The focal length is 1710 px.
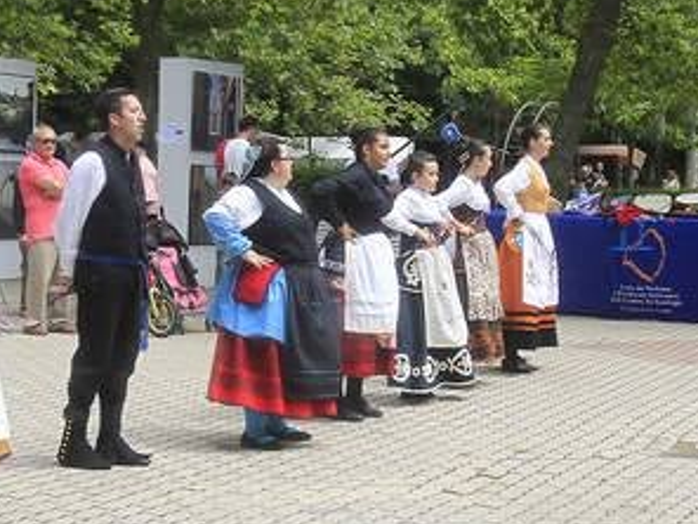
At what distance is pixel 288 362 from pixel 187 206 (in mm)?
8664

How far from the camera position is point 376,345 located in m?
10.1

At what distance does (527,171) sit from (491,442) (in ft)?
11.1

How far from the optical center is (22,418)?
1011cm

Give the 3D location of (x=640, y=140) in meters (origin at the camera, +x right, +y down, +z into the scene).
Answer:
(9.20, -3.84, 53.63)

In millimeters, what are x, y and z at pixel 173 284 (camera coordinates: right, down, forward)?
(-1521, 194, 15092)

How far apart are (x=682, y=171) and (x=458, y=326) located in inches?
2084

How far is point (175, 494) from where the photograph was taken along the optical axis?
7883 millimetres

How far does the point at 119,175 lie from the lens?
8101 millimetres

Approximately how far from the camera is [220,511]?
296 inches

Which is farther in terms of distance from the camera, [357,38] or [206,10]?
[357,38]

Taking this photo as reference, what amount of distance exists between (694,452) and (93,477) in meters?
3.18

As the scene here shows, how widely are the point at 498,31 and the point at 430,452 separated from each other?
1266 centimetres

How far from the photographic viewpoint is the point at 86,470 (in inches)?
331

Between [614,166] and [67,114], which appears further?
[614,166]

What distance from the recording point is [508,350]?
41.4ft

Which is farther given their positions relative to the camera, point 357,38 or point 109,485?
point 357,38

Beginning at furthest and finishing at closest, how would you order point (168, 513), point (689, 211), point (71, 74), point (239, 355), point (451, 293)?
point (71, 74) > point (689, 211) > point (451, 293) > point (239, 355) > point (168, 513)

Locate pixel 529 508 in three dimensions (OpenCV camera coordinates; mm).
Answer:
(798, 1091, 7559)

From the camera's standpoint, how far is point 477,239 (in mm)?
11708

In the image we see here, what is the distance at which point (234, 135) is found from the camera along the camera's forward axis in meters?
17.8

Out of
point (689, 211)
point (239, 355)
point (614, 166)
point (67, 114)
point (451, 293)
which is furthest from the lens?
point (614, 166)

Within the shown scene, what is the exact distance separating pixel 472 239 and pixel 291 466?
348cm
